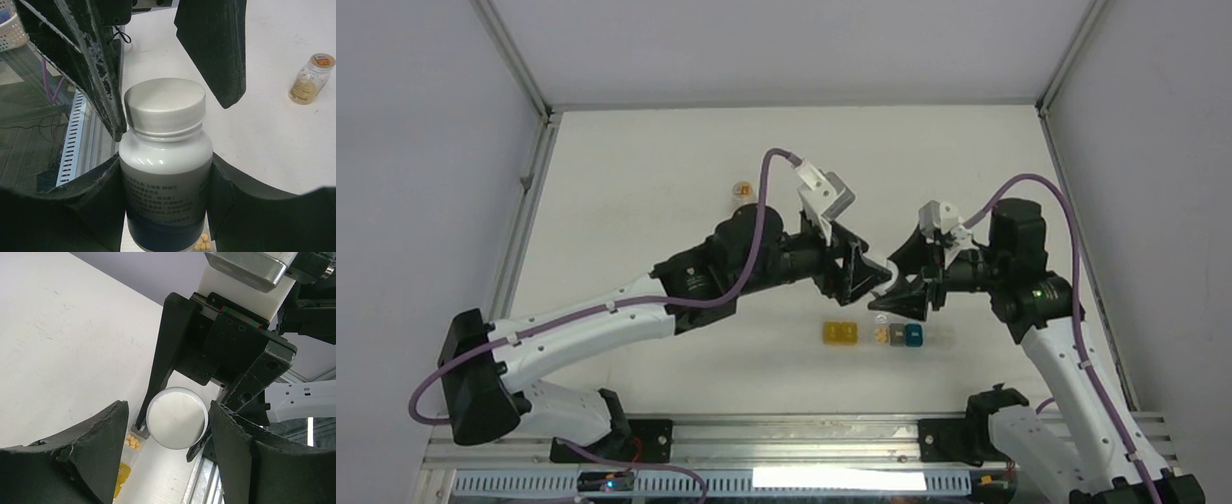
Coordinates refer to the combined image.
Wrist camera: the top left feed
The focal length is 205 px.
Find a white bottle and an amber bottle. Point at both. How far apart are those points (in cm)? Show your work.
White bottle: pixel (163, 201), depth ~ 9.7 cm
Amber bottle: pixel (310, 77), depth ~ 37.8 cm
Gap across the image ~ 29.6 cm
Depth gap = 37.8 - 9.7 = 28.1 cm
Total distance = sqrt(gap across the image**2 + depth gap**2) = sqrt(29.6**2 + 28.1**2) = 40.8 cm
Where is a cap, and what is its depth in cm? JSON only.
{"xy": [164, 105], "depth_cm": 8.6}
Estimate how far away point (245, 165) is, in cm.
36.9
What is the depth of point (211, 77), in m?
0.120
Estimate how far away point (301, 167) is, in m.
0.355
